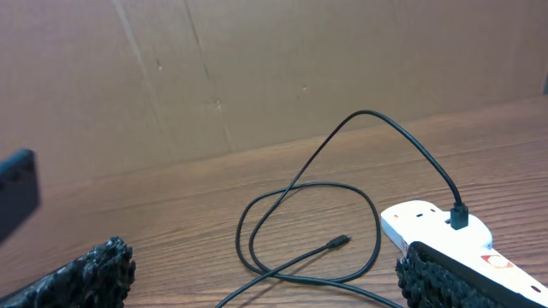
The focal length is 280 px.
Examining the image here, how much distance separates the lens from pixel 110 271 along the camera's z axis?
0.081 metres

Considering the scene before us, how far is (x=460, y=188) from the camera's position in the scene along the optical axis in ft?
1.221

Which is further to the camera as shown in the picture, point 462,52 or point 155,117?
point 155,117

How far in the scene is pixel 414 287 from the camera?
8.9 centimetres

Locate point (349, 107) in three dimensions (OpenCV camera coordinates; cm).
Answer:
(16.8, -9.7, 59.7)

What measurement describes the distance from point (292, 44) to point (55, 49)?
0.506 metres

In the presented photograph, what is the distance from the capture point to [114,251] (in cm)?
8.4

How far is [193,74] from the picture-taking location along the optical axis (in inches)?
23.28

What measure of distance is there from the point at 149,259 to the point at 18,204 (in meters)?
0.185

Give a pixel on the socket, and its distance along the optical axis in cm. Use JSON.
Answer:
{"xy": [445, 227], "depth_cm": 25.0}

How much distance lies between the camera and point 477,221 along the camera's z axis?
245 millimetres

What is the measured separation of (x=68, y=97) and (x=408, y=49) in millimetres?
746

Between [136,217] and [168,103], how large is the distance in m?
0.259

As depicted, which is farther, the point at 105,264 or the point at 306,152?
the point at 306,152

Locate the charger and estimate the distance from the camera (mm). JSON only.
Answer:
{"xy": [460, 216], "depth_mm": 236}

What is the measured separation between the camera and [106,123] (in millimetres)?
652

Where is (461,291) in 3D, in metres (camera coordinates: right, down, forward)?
(0.047, 0.035, 0.069)

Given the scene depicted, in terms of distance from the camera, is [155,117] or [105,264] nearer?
[105,264]

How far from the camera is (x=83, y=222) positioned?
1.725ft
